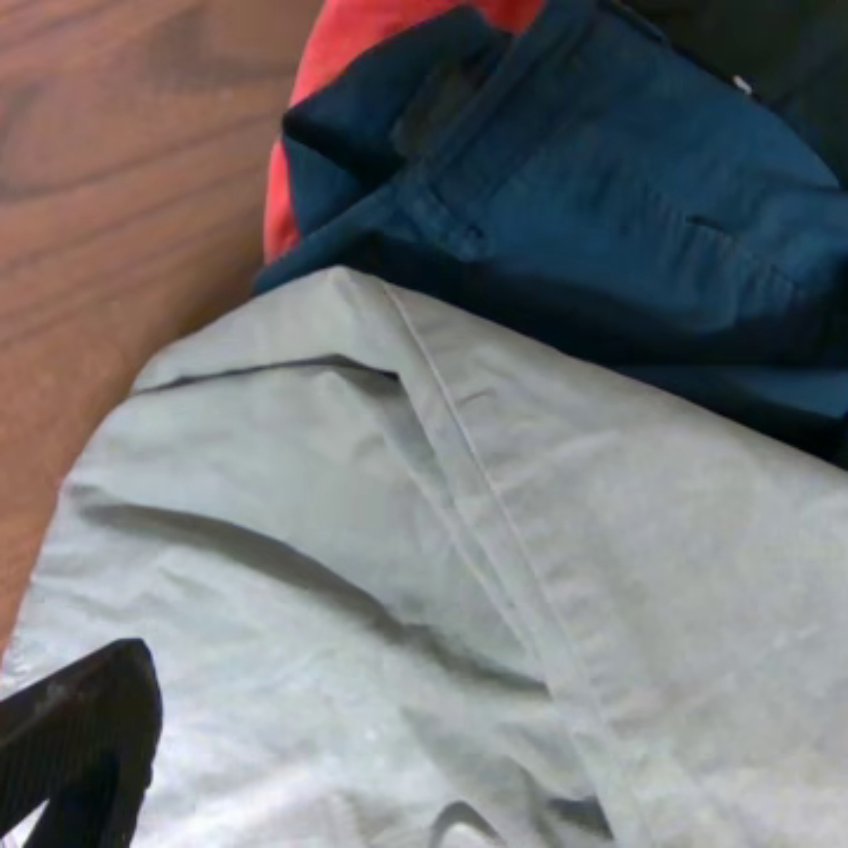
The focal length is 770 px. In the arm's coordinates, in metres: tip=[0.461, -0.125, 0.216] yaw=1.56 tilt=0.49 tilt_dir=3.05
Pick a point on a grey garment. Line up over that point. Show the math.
Grey garment: at (531, 615)
Going straight down, the gripper lands at: (510, 569)
Error right in the image ≈ 0.006 m
Error up in the image ≈ -0.014 m
Image right, in the arm's axes = (cos(yaw), sin(yaw)) = (cos(1.56), sin(1.56)) = (0.011, 1.000)
Image up, in the arm's axes = (-sin(yaw), cos(yaw)) = (-1.000, 0.011)
Move = error right × image right + error up × image up = 0.006 × (0.011, 1.000) + (-0.014) × (-1.000, 0.011) = (0.014, 0.006) m
Target = tip + move = (0.461, -0.125) + (0.014, 0.006) = (0.475, -0.119) m
Distance to move = √(0.014² + 0.006²) = 0.015 m
Already lined up (within 0.02 m)? 0.015 < 0.02, so yes
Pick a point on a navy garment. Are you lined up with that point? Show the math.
Navy garment: at (538, 175)
Going straight down, the gripper lands at: (510, 569)
Error right in the image ≈ 0.009 m
Error up in the image ≈ 0.130 m
Image right, in the arm's axes = (cos(yaw), sin(yaw)) = (cos(1.56), sin(1.56)) = (0.011, 1.000)
Image up, in the arm's axes = (-sin(yaw), cos(yaw)) = (-1.000, 0.011)
Move = error right × image right + error up × image up = 0.009 × (0.011, 1.000) + 0.130 × (-1.000, 0.011) = (-0.130, 0.010) m
Target = tip + move = (0.461, -0.125) + (-0.130, 0.010) = (0.331, -0.115) m
Distance to move = √((-0.130)² + 0.010²) = 0.130 m
Lined up (within 0.02 m)? 0.130 ≥ 0.02, so no
